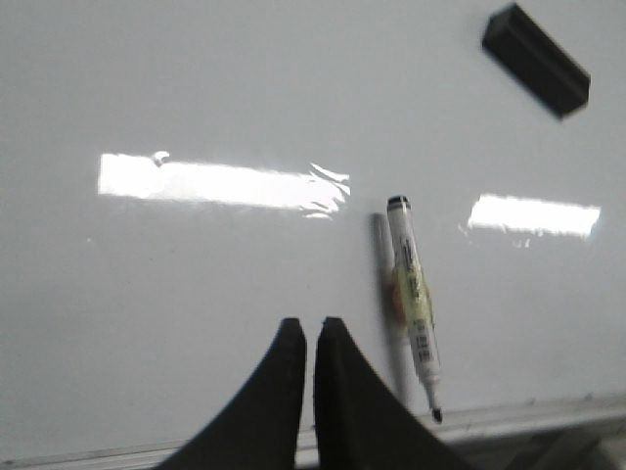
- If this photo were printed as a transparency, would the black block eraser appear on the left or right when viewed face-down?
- Left
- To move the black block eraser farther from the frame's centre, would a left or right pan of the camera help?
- Left
